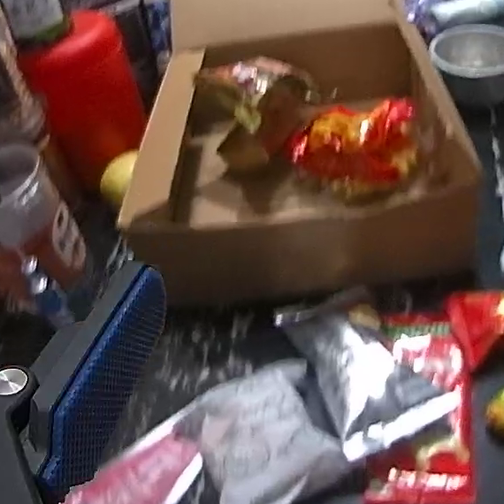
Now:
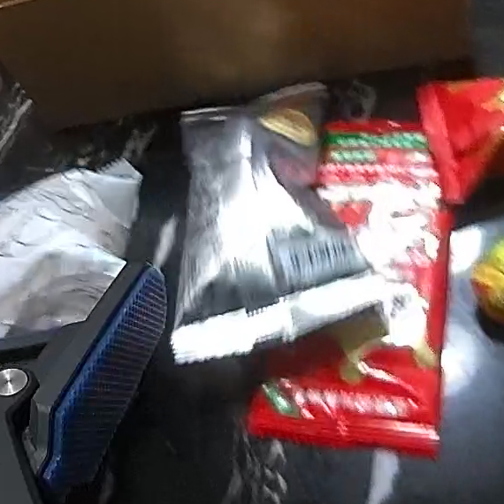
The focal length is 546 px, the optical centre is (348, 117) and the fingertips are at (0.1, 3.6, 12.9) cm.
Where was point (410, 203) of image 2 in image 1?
[447, 368]
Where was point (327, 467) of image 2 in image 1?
out of view
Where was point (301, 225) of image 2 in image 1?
[403, 372]
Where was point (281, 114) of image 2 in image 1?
[357, 316]
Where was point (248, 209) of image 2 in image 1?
[367, 371]
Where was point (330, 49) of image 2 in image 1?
[377, 269]
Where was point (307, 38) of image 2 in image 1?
[363, 264]
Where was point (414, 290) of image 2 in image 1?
[454, 418]
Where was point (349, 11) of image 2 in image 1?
[399, 250]
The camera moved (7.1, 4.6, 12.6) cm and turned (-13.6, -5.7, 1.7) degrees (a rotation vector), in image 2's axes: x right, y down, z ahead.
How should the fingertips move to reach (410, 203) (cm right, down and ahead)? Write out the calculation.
Same point in image 1: (447, 368)
Lens distortion: too large to triangulate
Estimated depth ≈ 19.8 cm
Right of the camera = (x - centre x) · depth / focal length = (410 - 348) · 19.8 / 546 = 2.2 cm
Down from the camera = (y - centre y) · depth / focal length = (203 - 117) · 19.8 / 546 = 3.1 cm
Offset = (right, down, depth) - fingertips = (2.2, 3.1, 19.8) - (0.1, 3.6, 12.9) = (2.1, -0.5, 6.9) cm
Would closing now pinch that exact spot? no
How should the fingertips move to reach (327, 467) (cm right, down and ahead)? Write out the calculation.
Same point in image 1: out of view, so can't triangulate
Estimated depth ≈ 14.7 cm
Right of the camera ≈ -0.6 cm
Down from the camera ≈ 11.1 cm
Offset = (right, down, depth) - fingertips = (-0.6, 11.1, 14.7) - (0.1, 3.6, 12.9) = (-0.7, 7.5, 1.8) cm
Would closing now pinch that exact spot? no
